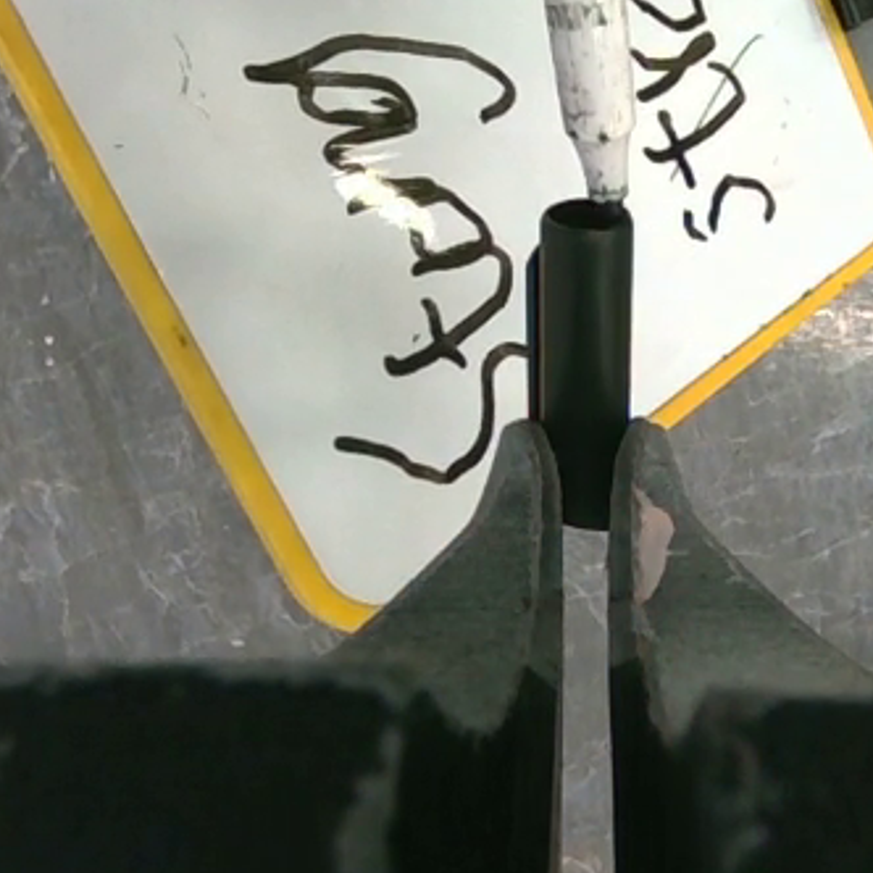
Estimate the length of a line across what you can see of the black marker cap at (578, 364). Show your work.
Actual size ≈ 1.1 cm
Edges: (532, 363), (629, 366)
Size in the image = √((629 - 532)² + (366 - 363)²) = 97 px
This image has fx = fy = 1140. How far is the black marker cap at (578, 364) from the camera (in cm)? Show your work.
Distance = focal length × actual size / size in the image = 1140 × 1.1 / 97 = 12.9 cm
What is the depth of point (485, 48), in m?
0.251
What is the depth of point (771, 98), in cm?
30.5
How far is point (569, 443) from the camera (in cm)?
13.5
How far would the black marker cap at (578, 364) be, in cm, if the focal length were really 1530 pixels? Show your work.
Distance = focal length × actual size / size in the image = 1530 × 1.1 / 97 = 17.4 cm
